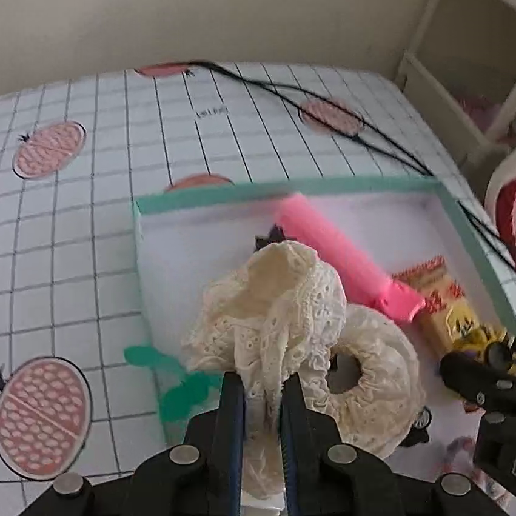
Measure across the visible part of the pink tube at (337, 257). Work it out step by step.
True span ≈ 10.3 cm
Edge pixels: (278, 207), (411, 319)
Span in pixels = √((411 − 278)² + (319 − 207)²) = 174 px
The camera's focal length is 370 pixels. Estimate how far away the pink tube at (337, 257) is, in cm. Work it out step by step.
Distance = focal length × true span / span in pixels = 370 × 10.3 / 174 = 21.9 cm
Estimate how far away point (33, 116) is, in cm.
27.2
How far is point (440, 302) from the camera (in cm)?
20.7
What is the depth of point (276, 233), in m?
0.22
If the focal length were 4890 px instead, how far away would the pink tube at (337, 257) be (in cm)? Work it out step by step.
Distance = focal length × true span / span in pixels = 4890 × 10.3 / 174 = 289.5 cm
